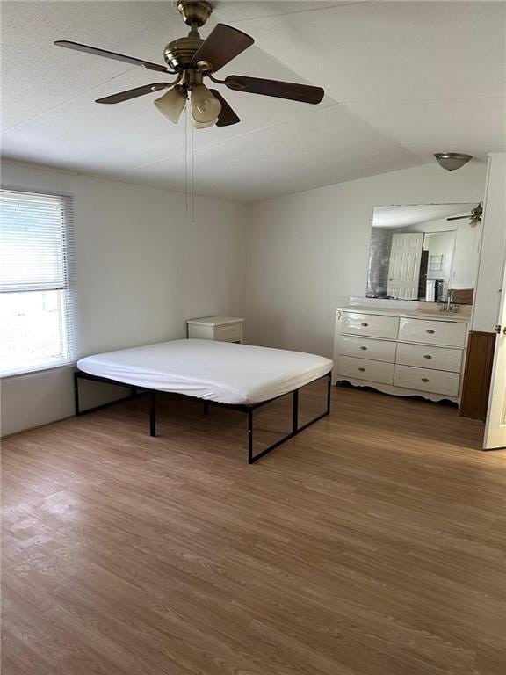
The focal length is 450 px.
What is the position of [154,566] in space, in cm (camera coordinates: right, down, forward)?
(-47, 109, 217)

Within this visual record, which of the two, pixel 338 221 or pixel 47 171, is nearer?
pixel 47 171

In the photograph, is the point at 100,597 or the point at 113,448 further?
the point at 113,448

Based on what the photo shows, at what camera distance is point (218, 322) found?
17.2 ft

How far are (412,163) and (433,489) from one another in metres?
3.39

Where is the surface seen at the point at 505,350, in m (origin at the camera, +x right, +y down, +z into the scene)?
(1.93, 0.10, 3.48)

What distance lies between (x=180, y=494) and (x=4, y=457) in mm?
1452

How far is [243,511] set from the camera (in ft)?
8.67

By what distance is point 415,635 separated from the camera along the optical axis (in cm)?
181

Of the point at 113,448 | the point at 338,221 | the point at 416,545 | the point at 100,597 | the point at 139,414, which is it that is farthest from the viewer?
the point at 338,221

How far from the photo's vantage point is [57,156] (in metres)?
3.49

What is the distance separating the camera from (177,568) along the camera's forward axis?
7.10 feet

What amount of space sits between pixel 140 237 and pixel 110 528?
301 centimetres

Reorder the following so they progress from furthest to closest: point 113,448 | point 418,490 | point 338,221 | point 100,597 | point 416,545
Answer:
point 338,221 → point 113,448 → point 418,490 → point 416,545 → point 100,597

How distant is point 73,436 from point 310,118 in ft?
10.00

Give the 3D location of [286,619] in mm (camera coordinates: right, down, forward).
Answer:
(139, 1161, 1875)

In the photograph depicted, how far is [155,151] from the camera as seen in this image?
3578 millimetres

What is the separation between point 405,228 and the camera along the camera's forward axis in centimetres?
505

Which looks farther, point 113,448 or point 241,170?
point 241,170

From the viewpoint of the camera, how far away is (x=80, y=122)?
9.36 ft

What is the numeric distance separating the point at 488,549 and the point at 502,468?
1.11 m

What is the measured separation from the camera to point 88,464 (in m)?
3.22

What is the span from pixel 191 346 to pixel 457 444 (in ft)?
8.38
